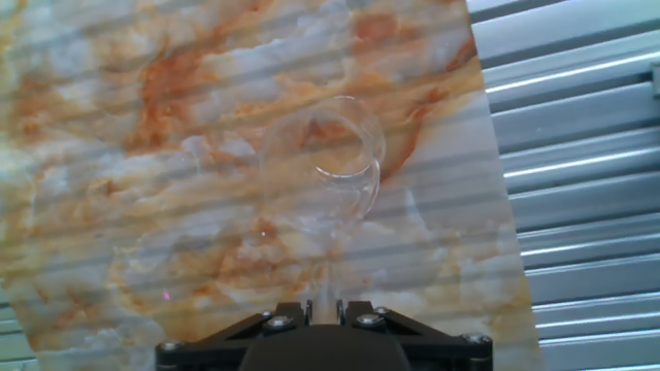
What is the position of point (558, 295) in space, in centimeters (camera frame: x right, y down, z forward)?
(21.8, 11.0, 45.3)

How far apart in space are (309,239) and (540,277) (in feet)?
0.753

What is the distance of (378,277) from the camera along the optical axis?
0.482 metres

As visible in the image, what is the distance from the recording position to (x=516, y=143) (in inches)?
16.63

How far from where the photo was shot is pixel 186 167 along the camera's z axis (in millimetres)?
488

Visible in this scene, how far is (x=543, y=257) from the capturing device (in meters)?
0.445

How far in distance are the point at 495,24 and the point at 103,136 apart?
403mm

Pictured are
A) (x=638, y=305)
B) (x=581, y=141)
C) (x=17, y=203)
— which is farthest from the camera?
(x=17, y=203)

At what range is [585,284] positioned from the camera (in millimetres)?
446

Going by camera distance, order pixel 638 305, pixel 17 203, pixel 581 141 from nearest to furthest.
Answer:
pixel 581 141, pixel 638 305, pixel 17 203

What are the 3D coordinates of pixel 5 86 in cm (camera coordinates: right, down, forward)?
(-35.2, -10.2, 50.2)

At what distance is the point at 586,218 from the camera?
16.89 inches

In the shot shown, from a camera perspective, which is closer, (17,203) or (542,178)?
(542,178)

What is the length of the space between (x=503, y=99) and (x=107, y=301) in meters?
0.490

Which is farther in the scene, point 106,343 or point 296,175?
point 106,343

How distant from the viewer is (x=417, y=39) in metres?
0.413

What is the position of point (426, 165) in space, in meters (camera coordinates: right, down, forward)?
(0.089, -0.015, 0.441)

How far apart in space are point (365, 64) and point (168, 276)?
322 mm

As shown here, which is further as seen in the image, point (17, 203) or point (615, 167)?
point (17, 203)

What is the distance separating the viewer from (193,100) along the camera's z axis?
1.533ft

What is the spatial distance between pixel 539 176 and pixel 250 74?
287 millimetres

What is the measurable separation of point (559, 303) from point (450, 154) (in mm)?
183

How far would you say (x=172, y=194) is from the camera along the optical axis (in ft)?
1.640
